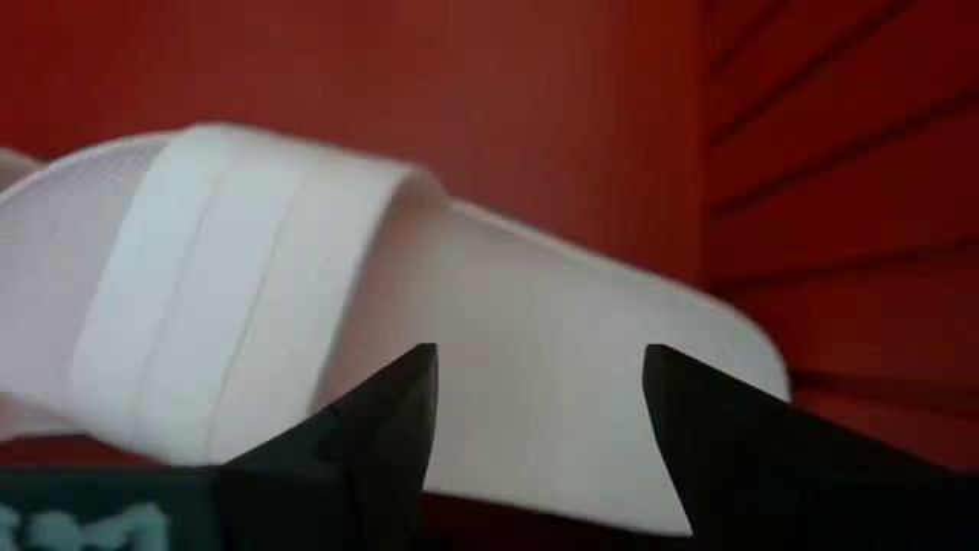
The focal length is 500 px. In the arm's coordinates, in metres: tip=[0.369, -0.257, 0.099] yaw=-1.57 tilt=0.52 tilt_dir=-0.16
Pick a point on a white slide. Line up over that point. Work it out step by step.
White slide: pixel (236, 259)
Going straight down, the gripper lands at: (511, 359)
Error right in the image ≈ -0.073 m
Error up in the image ≈ 0.025 m
Image right, in the arm's axes = (cos(yaw), sin(yaw)) = (cos(-1.57), sin(-1.57)) = (0.001, -1.000)
Image up, in the arm's axes = (-sin(yaw), cos(yaw)) = (1.000, 0.001)
Move = error right * image right + error up * image up = -0.073 * (0.001, -1.000) + 0.025 * (1.000, 0.001) = (0.025, 0.073) m
New position = tip + move = (0.369, -0.257) + (0.025, 0.073) = (0.394, -0.184) m
Distance to move = sqrt(0.025^2 + 0.073^2) = 0.077 m
Lined up already (within 0.02 m)? 0.077 >= 0.02, so no
